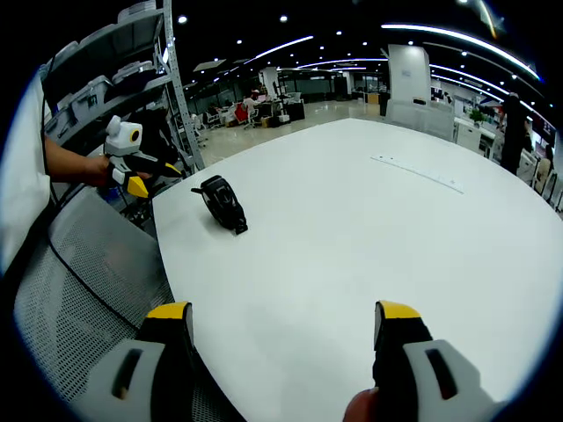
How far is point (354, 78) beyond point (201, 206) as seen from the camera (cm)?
About 420.8 cm
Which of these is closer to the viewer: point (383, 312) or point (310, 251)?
Point (383, 312)
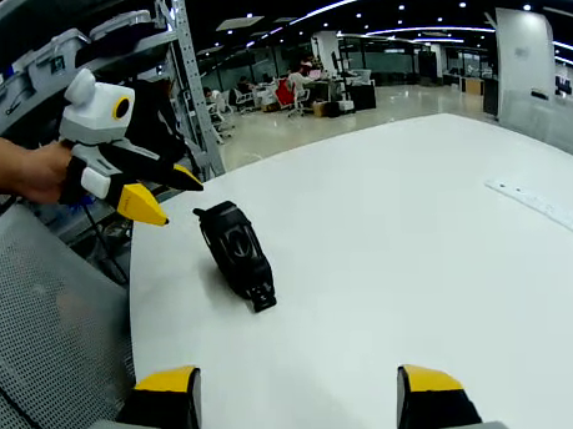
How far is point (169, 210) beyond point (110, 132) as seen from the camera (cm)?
About 28.0 cm
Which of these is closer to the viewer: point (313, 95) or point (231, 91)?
Point (313, 95)
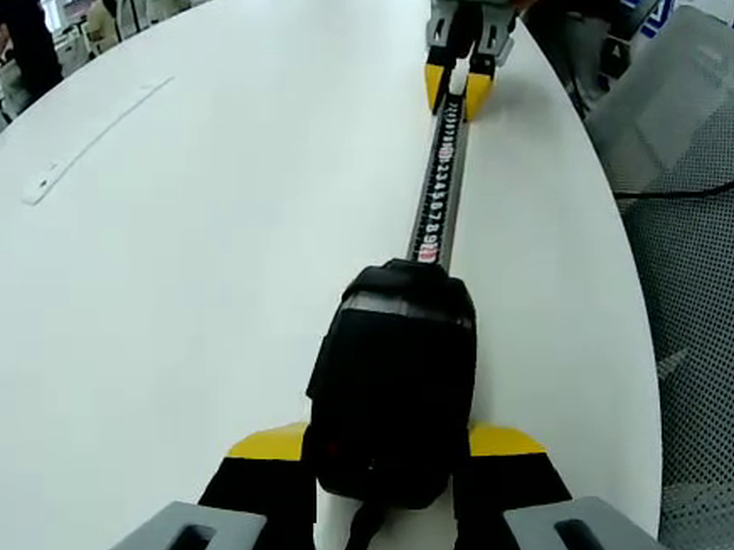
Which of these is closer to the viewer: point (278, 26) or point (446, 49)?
Point (446, 49)
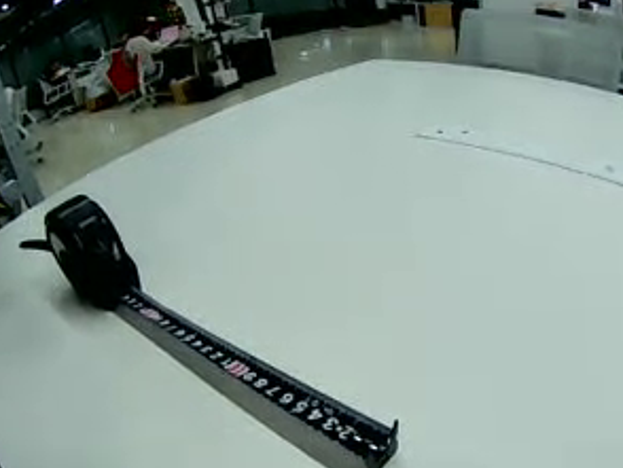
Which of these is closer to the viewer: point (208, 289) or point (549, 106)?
Point (208, 289)
